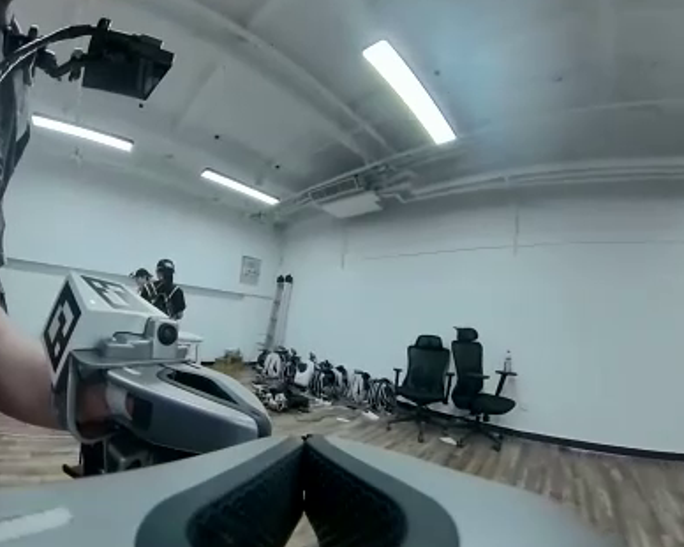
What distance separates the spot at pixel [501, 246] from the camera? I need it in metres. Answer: 3.192 m
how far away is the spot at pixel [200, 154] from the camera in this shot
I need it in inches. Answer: 132.1 in
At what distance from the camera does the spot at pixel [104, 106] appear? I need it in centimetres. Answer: 227.3 cm
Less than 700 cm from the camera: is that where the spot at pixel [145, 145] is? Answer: yes
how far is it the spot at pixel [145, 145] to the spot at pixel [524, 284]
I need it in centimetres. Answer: 518.6 cm
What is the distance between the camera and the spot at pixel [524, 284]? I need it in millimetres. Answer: 2889 mm
